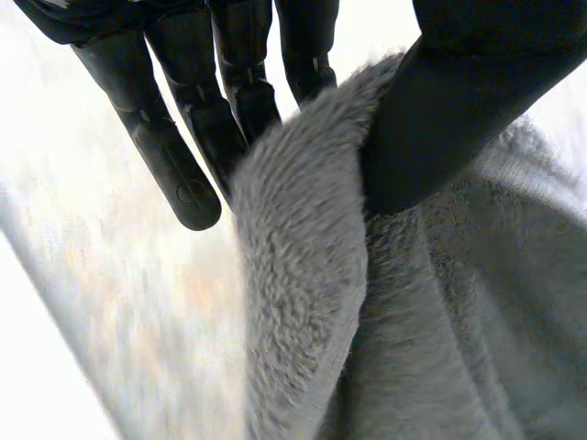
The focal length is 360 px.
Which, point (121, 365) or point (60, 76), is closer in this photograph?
point (121, 365)

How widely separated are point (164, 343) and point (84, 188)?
0.257 meters

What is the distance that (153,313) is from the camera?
499 mm

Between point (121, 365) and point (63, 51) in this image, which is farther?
point (63, 51)

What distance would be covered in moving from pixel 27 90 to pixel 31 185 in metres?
0.176

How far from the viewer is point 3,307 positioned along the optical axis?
473mm

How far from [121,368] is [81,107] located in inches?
16.00

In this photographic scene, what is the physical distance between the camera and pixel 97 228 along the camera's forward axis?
0.522m

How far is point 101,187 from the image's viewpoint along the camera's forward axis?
0.532 meters

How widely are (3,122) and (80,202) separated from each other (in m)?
0.190

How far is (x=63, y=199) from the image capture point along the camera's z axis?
526mm

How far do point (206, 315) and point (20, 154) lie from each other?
0.378 metres

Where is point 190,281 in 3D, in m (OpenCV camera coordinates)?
(-0.148, 0.083, 0.510)

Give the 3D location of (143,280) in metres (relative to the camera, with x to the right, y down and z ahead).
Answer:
(-0.214, 0.082, 0.509)

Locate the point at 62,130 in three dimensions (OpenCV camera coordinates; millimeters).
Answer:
(-359, -144, 553)

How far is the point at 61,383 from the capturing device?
0.464m

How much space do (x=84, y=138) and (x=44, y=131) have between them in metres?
0.066

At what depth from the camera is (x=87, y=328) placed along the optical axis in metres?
0.493

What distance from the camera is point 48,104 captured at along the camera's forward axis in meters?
0.575

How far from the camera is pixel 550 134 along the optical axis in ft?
1.840
